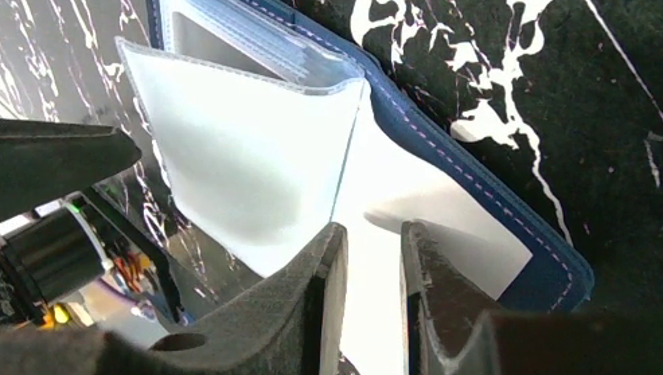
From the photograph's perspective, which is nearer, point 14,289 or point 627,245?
point 627,245

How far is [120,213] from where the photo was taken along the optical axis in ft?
1.43

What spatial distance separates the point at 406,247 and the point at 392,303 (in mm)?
53

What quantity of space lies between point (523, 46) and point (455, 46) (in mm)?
18

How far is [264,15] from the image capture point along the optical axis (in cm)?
16.1

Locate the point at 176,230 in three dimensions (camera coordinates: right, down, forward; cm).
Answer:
(-8.7, 2.4, 34.9)

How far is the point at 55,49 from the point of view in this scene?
35.6cm

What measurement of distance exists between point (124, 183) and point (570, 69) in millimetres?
331

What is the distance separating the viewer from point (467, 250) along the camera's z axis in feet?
0.47

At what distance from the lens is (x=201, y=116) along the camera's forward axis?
0.17m

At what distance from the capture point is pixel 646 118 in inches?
3.94

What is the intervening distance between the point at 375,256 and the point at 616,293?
0.07m

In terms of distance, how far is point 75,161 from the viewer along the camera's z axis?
0.589 feet

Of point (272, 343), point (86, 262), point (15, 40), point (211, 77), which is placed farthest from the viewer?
point (86, 262)

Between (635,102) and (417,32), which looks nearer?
(635,102)

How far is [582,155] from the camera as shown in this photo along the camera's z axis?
11.4 centimetres

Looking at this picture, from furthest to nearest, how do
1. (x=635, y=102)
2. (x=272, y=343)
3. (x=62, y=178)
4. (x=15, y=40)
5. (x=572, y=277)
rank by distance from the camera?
1. (x=15, y=40)
2. (x=62, y=178)
3. (x=572, y=277)
4. (x=635, y=102)
5. (x=272, y=343)

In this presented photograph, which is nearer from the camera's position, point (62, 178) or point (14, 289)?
point (62, 178)

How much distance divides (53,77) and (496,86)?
0.34 m

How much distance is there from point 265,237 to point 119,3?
5.11 inches

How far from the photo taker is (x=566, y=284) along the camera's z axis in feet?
0.41

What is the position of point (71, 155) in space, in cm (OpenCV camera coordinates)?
(-7.4, -1.0, 17.7)

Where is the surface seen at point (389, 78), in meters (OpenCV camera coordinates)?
(0.015, -0.028, 0.147)
